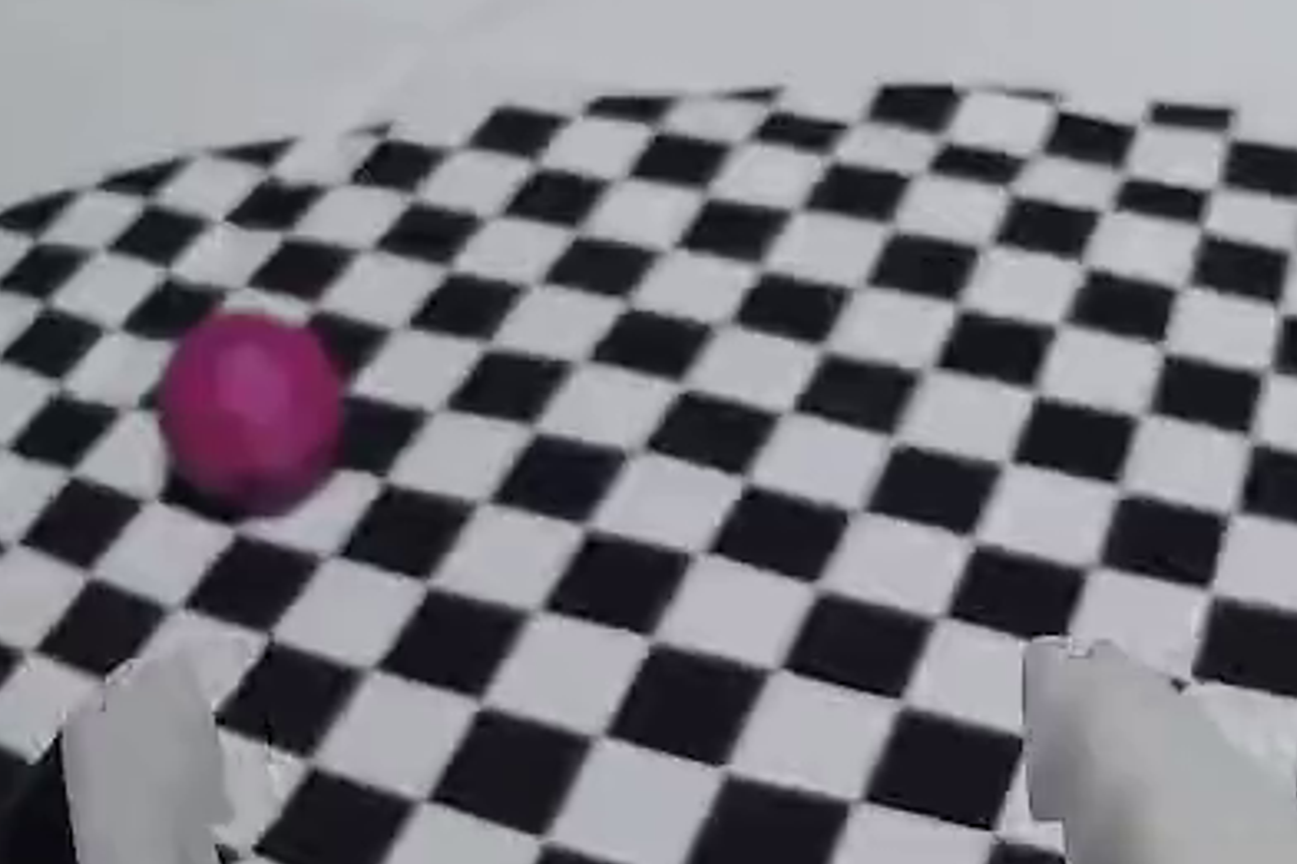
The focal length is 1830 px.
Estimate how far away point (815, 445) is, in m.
0.318
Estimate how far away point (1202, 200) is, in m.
0.379
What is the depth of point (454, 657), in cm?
27.8
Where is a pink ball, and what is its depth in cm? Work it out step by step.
Pixel: (249, 405)
Edges: (249, 312), (249, 518)
Apparent span = 518 - 312 = 206 px
Real span ≈ 3.5 cm
Depth = focal length · real span / apparent span = 1830 · 3.5 / 206 = 31.1 cm
